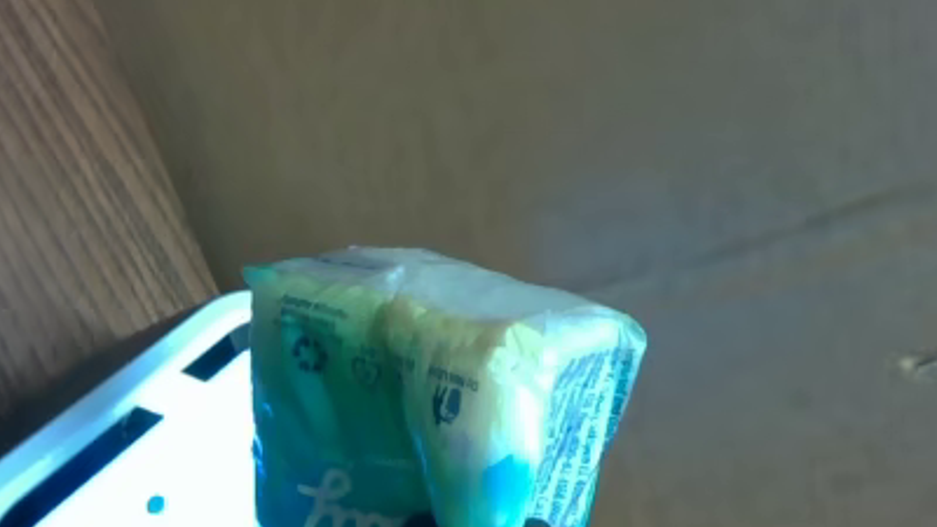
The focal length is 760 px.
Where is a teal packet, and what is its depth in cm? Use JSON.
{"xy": [446, 373], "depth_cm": 8.4}
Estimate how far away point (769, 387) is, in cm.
22.0
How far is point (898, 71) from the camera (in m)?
0.189
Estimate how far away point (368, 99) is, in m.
0.259
